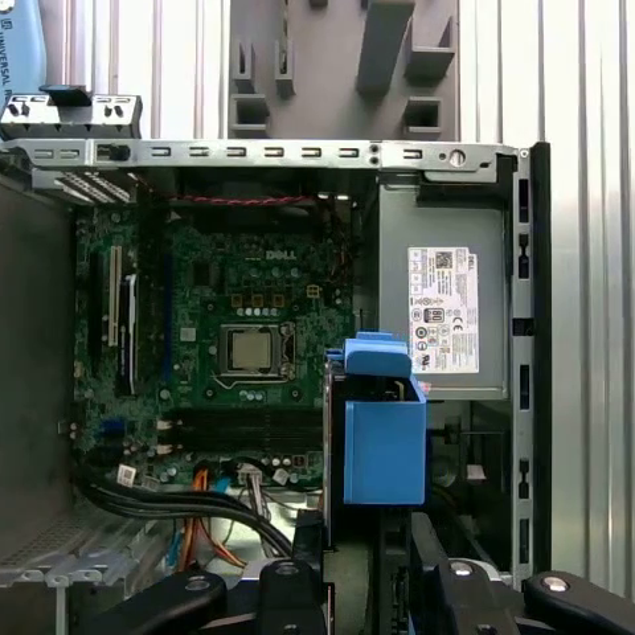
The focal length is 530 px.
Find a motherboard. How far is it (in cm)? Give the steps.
Pixel: (208, 323)
Opposite edges: (75, 342), (326, 348)
Span in the image = sqrt((326 - 75)^2 + (348 - 342)^2) = 251 px
Physical span ≈ 21.9 cm
Distance = focal length * physical span / span in the image = 530 * 21.9 / 251 = 46.2 cm
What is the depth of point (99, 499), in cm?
38.9
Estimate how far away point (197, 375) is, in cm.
45.5
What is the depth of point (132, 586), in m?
0.334
